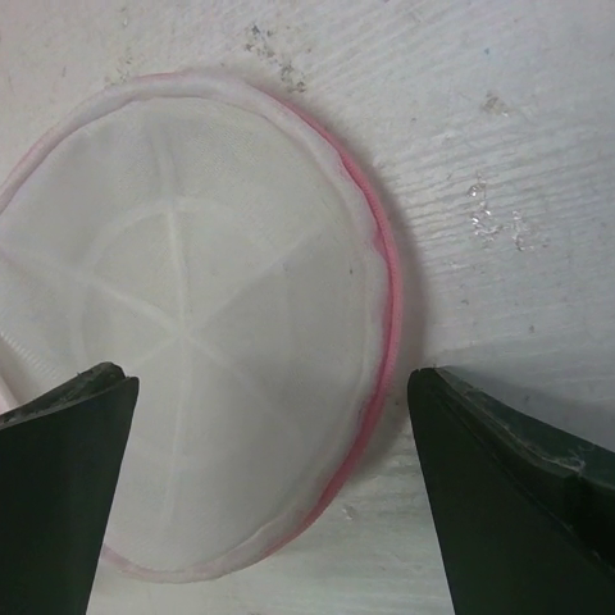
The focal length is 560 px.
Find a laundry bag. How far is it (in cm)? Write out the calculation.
Location: (182, 250)
Edge pixels: (46, 136), (336, 491)
Span in pixels = √((336 − 46)² + (491 − 136)²) = 458 px
Real span ≈ 14.4 cm
Distance from the camera = focal length × real span / span in pixels = 560 × 14.4 / 458 = 17.6 cm
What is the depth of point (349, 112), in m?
0.156
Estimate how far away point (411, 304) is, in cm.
15.2
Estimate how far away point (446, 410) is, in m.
0.119
